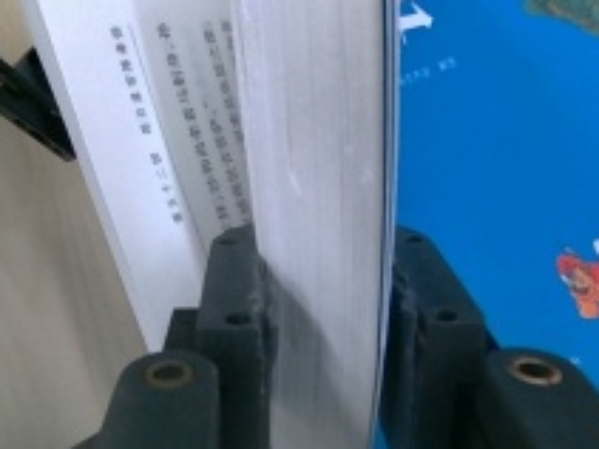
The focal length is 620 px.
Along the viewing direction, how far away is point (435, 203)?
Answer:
It's 218 mm away.
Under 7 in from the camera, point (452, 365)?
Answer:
Yes.
